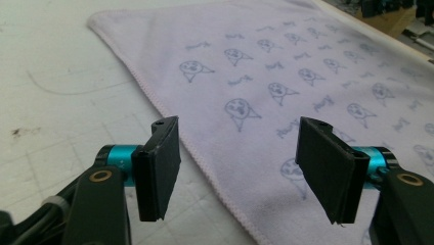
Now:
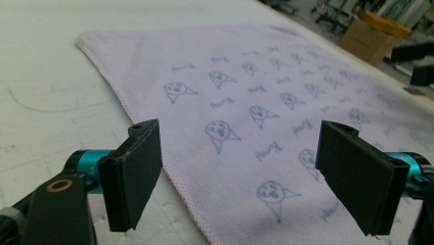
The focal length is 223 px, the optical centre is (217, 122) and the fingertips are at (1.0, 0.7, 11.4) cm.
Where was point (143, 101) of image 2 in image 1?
[160, 80]
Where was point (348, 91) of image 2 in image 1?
[370, 65]
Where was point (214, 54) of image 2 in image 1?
[228, 31]
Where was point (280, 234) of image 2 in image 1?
[306, 210]
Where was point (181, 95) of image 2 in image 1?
[198, 74]
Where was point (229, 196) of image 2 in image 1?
[253, 174]
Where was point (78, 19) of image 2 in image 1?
[88, 0]
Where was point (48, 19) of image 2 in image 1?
[58, 1]
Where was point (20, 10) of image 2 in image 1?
out of view
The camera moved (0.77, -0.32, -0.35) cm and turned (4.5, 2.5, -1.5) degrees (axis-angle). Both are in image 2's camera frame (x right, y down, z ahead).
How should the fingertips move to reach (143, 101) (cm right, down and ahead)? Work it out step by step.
In image 1: (160, 80)
Lens distortion: small
Without the rotation = (160, 80) rotated by (-4.5, -2.5, 1.5) degrees = (151, 96)
Shift in x = 151 - 143 = 8 px, too small to triangulate
Depth ≈ 18.0 cm
Right of the camera = (x - centre x) · depth / focal length = (143 - 217) · 18.0 / 223 = -6.0 cm
Down from the camera = (y - centre y) · depth / focal length = (101 - 122) · 18.0 / 223 = -1.7 cm
Offset = (right, down, depth) - fingertips = (-6.0, -1.7, 18.0) - (1.0, 0.7, 11.4) = (-7.0, -2.4, 6.6) cm
Between the fingers? no
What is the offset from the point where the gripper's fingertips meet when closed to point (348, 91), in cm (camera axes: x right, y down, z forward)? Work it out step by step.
In image 1: (370, 65)
Lens distortion: small
Without the rotation = (370, 65) rotated by (-4.5, -2.5, 1.5) degrees = (355, 88)
Shift in x = 355 - 348 = 7 px, too small to triangulate
Depth ≈ 30.4 cm
Right of the camera ≈ 18.1 cm
Down from the camera ≈ -4.3 cm
Offset = (right, down, depth) - fingertips = (18.1, -4.3, 30.4) - (1.0, 0.7, 11.4) = (17.1, -5.0, 19.0) cm
Between the fingers? no
